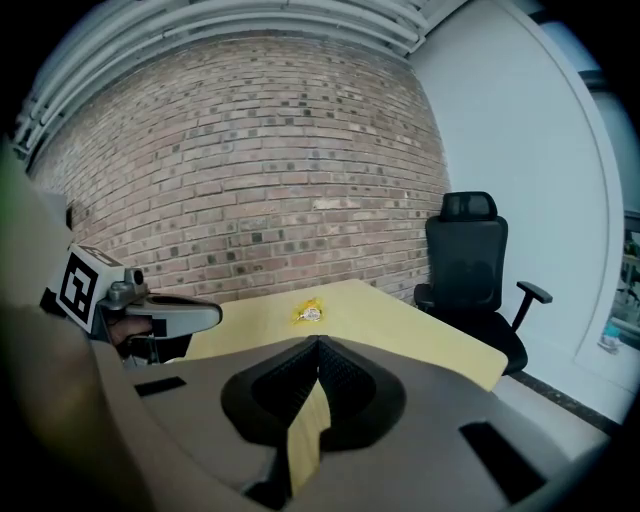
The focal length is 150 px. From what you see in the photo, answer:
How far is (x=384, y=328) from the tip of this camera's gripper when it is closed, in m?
0.272

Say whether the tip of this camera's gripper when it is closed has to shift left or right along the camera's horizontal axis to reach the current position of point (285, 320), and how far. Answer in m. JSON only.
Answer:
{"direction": "left", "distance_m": 0.090}

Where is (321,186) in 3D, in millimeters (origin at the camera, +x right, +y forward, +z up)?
(6, 630, 332)

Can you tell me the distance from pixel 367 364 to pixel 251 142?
790mm

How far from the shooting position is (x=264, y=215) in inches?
23.14

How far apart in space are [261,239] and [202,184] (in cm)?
35.3

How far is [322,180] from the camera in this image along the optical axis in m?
0.626

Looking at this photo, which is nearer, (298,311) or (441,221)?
(298,311)

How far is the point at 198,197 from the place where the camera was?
50.0cm

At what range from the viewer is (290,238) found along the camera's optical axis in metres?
0.631

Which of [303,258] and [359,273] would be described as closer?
[303,258]

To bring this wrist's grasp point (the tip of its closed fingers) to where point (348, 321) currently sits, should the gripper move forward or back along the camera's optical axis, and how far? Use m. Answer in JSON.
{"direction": "forward", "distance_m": 0.256}

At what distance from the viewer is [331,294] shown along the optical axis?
0.552 meters

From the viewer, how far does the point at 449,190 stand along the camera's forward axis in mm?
861

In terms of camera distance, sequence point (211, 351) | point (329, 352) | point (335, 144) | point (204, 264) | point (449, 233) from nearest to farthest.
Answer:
1. point (329, 352)
2. point (211, 351)
3. point (204, 264)
4. point (335, 144)
5. point (449, 233)

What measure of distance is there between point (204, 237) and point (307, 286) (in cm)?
49.6

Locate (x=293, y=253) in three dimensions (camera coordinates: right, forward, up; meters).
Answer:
(-0.115, 0.644, 0.033)

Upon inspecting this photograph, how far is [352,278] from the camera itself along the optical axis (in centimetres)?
73.8

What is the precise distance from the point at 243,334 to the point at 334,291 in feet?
1.147

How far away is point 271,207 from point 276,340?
0.499 metres

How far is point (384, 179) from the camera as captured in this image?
0.706 m

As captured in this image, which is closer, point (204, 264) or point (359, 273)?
point (204, 264)

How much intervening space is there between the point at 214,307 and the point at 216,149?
0.704 meters

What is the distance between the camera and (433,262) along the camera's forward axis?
0.807 metres

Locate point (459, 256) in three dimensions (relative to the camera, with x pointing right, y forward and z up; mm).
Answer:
(819, 701, 28)

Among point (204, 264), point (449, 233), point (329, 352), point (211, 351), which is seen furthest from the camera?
point (449, 233)

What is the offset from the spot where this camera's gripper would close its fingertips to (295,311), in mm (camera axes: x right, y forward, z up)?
(-57, 274, -78)
